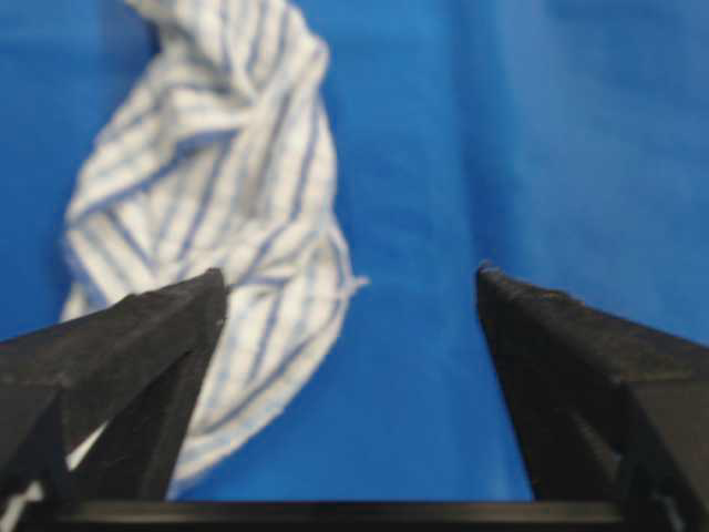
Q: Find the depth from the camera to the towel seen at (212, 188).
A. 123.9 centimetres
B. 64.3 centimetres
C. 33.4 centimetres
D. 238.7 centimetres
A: C
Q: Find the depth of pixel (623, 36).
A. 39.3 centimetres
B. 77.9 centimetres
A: A
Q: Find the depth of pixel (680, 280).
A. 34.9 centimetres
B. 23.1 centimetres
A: A
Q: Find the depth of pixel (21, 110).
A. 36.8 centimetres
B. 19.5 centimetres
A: A
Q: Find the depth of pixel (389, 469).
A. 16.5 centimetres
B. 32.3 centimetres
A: B
